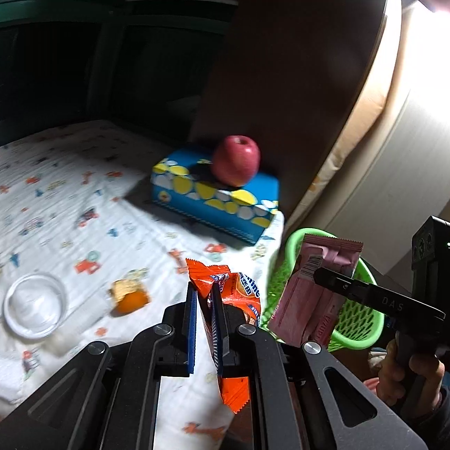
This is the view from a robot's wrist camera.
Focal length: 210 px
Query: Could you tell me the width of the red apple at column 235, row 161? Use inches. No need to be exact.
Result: 3 in
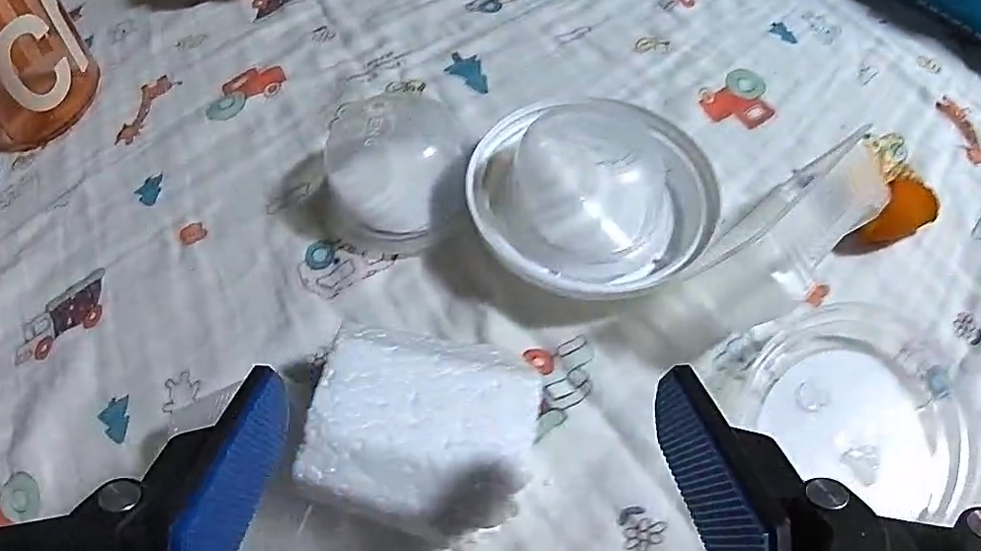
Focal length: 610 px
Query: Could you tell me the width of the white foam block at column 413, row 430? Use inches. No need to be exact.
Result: 2 in
